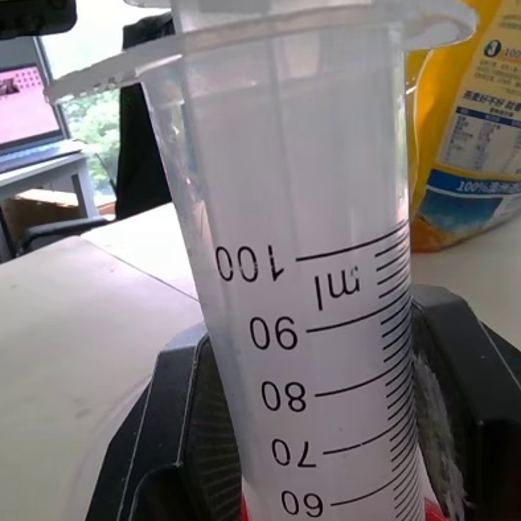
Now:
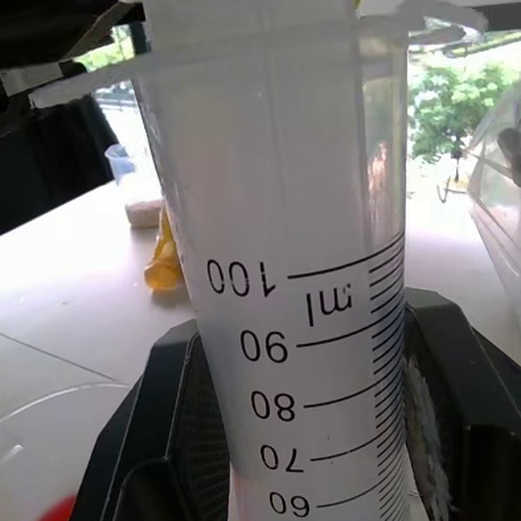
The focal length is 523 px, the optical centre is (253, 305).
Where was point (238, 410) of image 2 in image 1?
moved
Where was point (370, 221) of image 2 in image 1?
moved
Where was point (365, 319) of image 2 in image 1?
moved
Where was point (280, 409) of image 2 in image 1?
moved
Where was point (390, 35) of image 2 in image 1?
moved
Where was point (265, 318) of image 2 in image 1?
moved
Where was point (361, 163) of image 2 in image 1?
moved
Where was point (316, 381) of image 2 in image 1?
moved
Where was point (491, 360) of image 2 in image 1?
on the gripper
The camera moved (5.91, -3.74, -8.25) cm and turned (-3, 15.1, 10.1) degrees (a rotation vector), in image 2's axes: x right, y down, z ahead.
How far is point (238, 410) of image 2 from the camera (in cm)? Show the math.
In image 1: it moved, so can't triangulate
Depth by eye: about 8.0 cm
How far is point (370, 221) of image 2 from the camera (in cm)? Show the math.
In image 1: it moved, so can't triangulate
Depth by eye: about 6.7 cm
